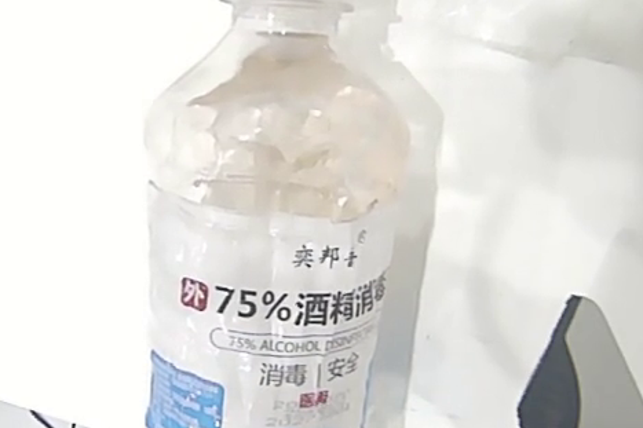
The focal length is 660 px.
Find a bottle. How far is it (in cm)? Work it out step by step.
Location: (273, 145)
Opposite edges: (150, 233), (389, 261)
Span in the image = sqrt((389 - 150)^2 + (261 - 233)^2) = 241 px
True span: about 5.9 cm
Depth = focal length * true span / span in the image = 660 * 5.9 / 241 = 16.2 cm
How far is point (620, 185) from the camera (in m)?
0.16
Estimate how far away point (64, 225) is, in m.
0.25
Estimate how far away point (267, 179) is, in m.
0.15
